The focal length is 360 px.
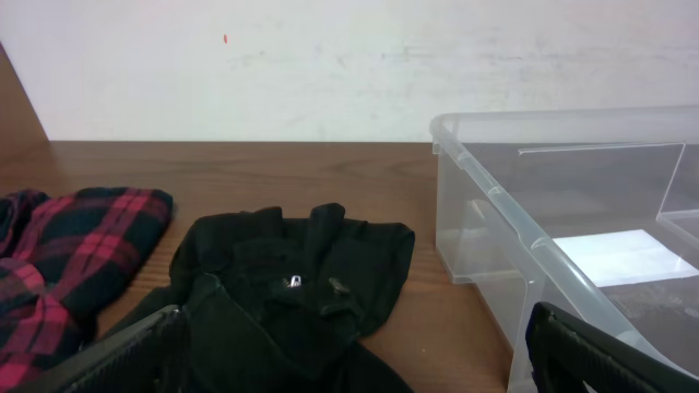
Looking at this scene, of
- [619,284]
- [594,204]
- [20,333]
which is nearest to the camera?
[20,333]

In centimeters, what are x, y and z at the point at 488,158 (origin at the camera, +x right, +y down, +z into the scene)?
(12.8, -3.6, 33.2)

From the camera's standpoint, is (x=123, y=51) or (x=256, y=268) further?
(x=123, y=51)

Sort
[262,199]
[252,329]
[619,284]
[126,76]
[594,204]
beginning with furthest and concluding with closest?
1. [126,76]
2. [262,199]
3. [594,204]
4. [619,284]
5. [252,329]

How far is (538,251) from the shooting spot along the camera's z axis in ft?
0.571

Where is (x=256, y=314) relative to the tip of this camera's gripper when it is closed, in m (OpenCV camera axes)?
(-0.057, 0.036, 0.116)

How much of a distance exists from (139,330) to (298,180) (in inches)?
16.45

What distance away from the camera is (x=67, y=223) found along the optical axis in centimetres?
33.8

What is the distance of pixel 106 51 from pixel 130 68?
39 mm

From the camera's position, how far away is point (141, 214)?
1.207 feet

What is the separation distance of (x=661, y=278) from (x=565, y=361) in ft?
1.135

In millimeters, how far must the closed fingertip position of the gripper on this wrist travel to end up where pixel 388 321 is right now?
208

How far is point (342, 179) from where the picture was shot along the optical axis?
496 millimetres

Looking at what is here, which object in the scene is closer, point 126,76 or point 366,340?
point 366,340

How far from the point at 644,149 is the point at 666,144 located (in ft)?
0.069

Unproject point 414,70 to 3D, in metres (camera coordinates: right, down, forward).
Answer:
(0.096, -0.197, 0.547)

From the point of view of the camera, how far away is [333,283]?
0.835 ft

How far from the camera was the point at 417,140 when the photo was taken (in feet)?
1.983

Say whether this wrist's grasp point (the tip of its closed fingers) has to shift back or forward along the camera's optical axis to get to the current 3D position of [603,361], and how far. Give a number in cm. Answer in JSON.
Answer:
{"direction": "back", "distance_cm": 3.1}

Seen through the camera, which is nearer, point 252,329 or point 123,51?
point 252,329

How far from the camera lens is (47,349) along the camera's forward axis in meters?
0.231

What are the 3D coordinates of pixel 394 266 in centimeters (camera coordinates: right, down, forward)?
(3.6, 5.9, 30.3)

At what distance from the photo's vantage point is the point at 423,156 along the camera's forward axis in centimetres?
55.9

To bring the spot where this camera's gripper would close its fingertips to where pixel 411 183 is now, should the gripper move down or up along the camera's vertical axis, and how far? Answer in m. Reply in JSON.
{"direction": "up", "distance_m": 0.052}

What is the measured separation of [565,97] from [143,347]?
65.3 cm

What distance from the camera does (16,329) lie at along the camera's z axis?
9.41 inches

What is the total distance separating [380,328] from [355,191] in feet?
0.707
